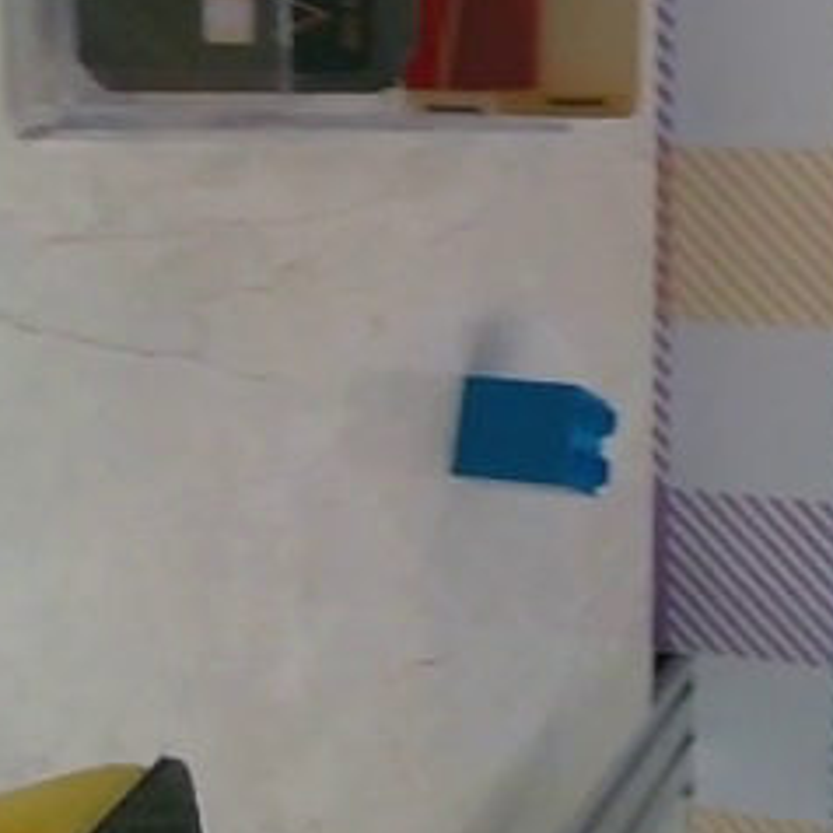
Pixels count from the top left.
Measured along its longest side, the small blue block @ (x=526, y=428) is about 0.046 m.
The real-world width of the small blue block @ (x=526, y=428) is close to 0.030 m.
